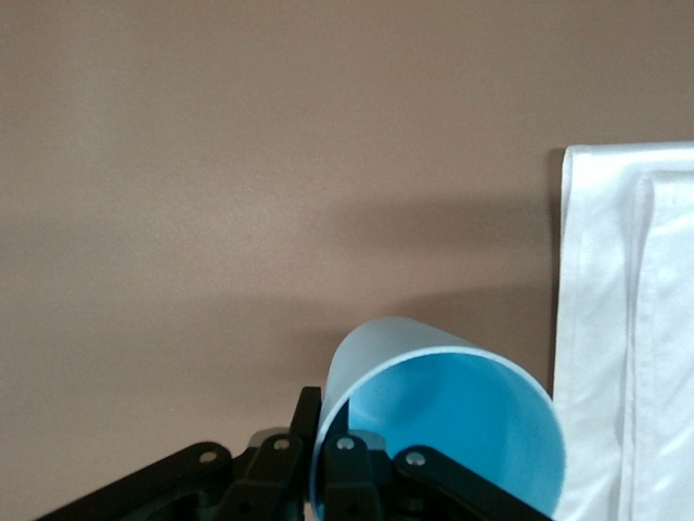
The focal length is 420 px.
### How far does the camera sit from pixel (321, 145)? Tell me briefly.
The depth is 25 cm.

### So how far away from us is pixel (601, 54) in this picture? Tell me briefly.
Roughly 24 cm from the viewpoint.

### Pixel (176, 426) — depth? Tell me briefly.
I'd say 27 cm.

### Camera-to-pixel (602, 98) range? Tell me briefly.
24 cm.

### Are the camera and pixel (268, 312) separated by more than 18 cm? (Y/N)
Y

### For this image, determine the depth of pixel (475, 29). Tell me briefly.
Roughly 24 cm.

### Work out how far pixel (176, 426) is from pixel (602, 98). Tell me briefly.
About 33 cm apart.

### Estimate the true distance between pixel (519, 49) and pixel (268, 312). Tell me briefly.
Looks like 21 cm.

